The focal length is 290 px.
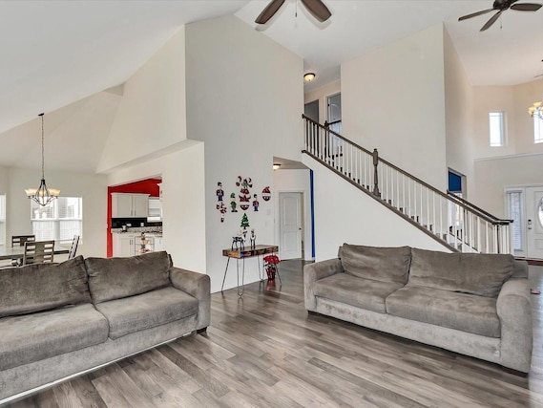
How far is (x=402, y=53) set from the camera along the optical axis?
6.43 m

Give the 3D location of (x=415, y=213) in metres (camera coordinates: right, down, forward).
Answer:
(2.65, 0.18, 5.47)

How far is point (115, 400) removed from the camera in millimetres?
2107

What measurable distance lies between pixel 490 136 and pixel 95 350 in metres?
11.2

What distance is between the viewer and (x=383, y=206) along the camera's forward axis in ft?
18.5

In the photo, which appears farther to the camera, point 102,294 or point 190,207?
point 190,207

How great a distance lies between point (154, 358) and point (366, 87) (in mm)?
6946

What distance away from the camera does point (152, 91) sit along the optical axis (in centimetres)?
558

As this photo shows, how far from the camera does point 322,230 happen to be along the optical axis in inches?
259

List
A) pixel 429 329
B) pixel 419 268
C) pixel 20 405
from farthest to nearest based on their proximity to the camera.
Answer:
pixel 419 268 → pixel 429 329 → pixel 20 405

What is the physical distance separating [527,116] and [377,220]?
6926 millimetres

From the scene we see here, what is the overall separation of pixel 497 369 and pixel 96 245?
361 inches

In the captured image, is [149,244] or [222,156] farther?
[149,244]

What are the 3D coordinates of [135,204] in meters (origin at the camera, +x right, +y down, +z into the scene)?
(-4.37, 0.03, 9.05)

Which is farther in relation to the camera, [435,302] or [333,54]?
[333,54]

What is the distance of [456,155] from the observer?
22.0ft

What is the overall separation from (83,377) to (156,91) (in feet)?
15.6

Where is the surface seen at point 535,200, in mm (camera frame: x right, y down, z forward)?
(7125, -104, 8161)

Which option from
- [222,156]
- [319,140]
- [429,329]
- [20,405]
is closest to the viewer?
[20,405]

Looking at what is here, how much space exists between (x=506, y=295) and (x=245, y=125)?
179 inches

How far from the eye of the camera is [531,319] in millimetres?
2453

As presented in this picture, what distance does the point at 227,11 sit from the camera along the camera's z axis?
4993 mm

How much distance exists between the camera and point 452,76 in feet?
21.4
